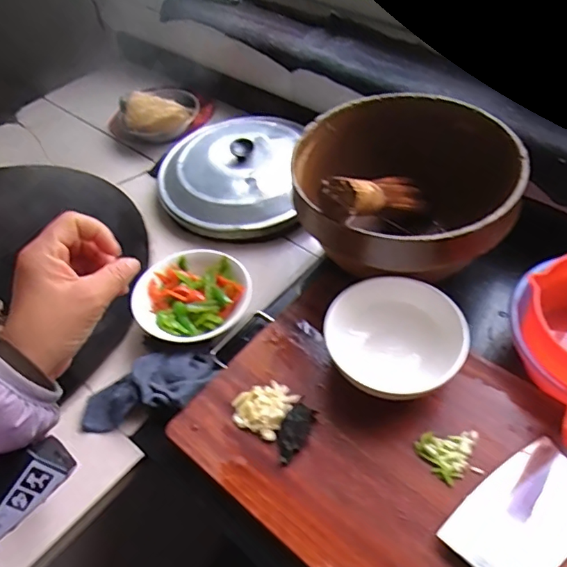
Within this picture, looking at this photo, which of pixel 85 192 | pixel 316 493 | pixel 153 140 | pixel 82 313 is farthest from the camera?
pixel 153 140

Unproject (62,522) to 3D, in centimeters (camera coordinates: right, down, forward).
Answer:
(-23.6, 25.5, 54.5)

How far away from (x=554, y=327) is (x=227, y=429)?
0.412 m

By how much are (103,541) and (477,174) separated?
2.406 ft

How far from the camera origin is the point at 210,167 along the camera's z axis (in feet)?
2.637

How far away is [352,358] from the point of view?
0.543 metres

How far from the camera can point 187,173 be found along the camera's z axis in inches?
32.12

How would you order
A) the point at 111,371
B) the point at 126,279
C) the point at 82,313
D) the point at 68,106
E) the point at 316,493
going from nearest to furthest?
the point at 82,313, the point at 126,279, the point at 316,493, the point at 111,371, the point at 68,106

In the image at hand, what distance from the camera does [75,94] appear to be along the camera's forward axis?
43.89 inches

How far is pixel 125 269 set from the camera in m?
0.365

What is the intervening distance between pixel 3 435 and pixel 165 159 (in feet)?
2.133

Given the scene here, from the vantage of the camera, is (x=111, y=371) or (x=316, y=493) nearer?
(x=316, y=493)

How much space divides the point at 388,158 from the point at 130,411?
0.484 meters

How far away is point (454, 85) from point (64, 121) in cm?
75.3

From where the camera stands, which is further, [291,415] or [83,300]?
[291,415]

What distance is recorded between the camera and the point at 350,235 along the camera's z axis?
58.7cm

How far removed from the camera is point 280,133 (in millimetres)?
864

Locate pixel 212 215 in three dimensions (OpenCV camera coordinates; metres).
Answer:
(-0.107, -0.104, 0.777)

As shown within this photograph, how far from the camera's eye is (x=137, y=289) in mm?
680

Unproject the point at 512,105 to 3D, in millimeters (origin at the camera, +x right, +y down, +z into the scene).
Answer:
(318, -247, 711)

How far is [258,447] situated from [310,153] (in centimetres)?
38.8

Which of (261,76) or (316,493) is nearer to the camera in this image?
(316,493)

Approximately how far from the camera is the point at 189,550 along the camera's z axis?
2.442 feet
